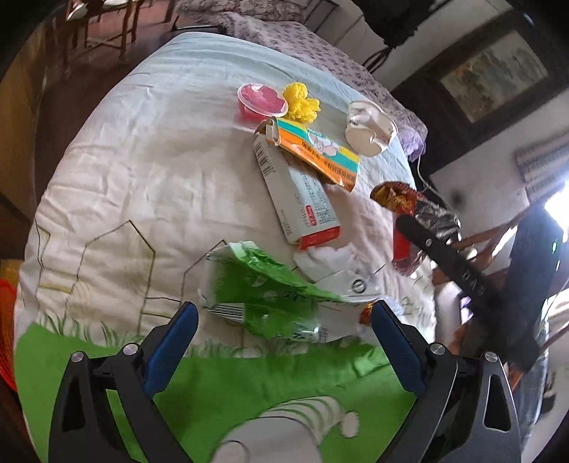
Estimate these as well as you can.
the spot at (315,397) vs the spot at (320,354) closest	spot at (315,397)
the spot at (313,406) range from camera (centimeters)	11.3
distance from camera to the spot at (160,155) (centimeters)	15.2
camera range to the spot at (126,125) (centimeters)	14.2
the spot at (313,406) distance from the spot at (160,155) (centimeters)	22.2
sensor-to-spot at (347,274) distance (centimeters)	17.4
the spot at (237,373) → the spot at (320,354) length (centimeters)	7.2
